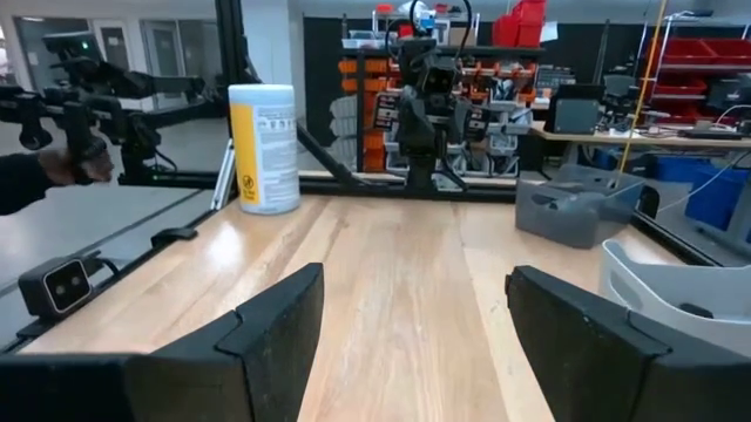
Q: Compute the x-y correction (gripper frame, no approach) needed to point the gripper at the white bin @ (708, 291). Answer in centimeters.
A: Right: 32.9 centimeters, then down: 15.7 centimeters.
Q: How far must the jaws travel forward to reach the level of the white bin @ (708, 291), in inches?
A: 9.4 inches.
